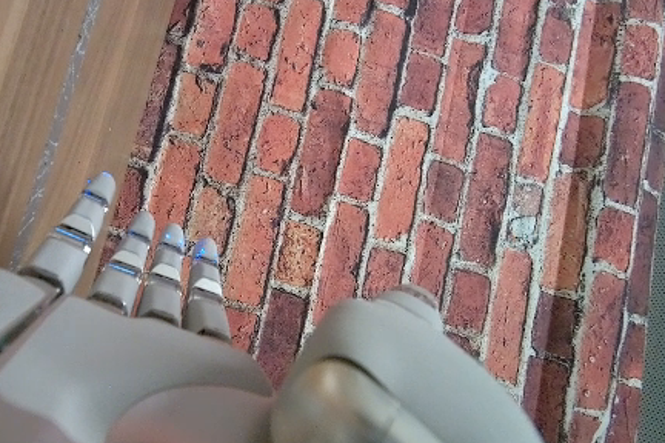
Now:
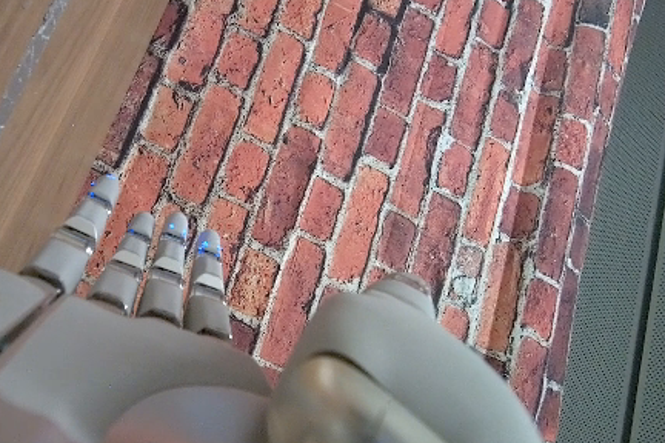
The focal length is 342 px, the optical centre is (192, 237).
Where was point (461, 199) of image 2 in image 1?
[511, 135]
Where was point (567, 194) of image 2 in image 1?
[638, 110]
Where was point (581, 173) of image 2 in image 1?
[653, 83]
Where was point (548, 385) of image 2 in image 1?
[630, 319]
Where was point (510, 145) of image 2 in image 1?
[565, 67]
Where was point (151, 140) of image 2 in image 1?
[180, 129]
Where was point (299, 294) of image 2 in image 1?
[345, 259]
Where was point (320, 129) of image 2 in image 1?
[350, 88]
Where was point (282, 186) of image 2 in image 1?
[316, 153]
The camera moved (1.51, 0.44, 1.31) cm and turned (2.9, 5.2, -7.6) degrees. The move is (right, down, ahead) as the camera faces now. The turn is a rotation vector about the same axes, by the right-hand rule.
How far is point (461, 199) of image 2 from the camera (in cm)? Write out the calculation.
In image 1: (511, 135)
Lens distortion: small, but non-square pixels can throw off triangulation
Depth by eye ≈ 58.9 cm
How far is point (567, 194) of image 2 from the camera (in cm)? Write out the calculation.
In image 1: (638, 110)
Lens distortion: small, but non-square pixels can throw off triangulation
Depth by eye ≈ 60.5 cm
